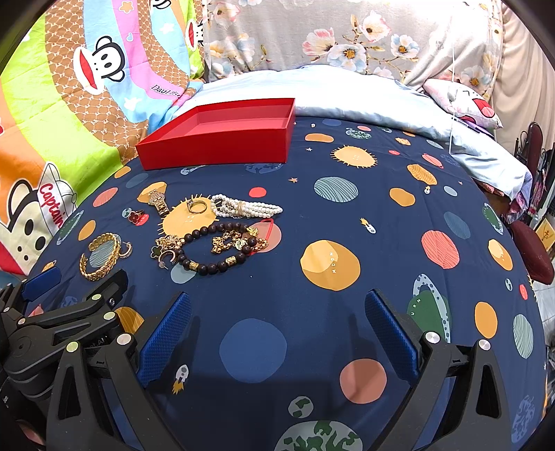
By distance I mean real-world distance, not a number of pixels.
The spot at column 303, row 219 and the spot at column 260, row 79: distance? About 38.0 in
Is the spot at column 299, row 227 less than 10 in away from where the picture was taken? Yep
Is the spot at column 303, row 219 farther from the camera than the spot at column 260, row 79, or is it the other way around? The spot at column 260, row 79
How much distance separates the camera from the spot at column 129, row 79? About 16.4 in
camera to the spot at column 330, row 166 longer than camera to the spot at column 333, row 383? Yep
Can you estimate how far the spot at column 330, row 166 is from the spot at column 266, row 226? About 5.4 in
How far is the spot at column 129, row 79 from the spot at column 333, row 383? About 30.8 in
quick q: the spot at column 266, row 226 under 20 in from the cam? Yep
